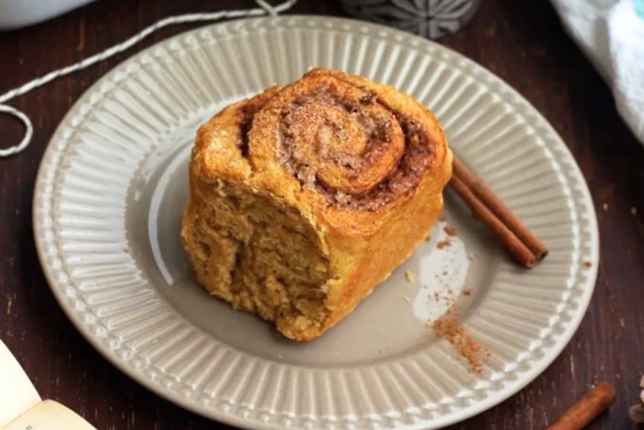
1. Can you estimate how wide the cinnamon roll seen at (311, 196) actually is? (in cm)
7.6 cm
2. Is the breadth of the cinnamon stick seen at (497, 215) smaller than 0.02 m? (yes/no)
yes
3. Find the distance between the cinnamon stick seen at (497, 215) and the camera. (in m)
0.516 m
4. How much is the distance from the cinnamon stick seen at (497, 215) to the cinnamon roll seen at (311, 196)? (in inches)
3.7 in
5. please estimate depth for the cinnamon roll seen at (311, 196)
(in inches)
17.8 in
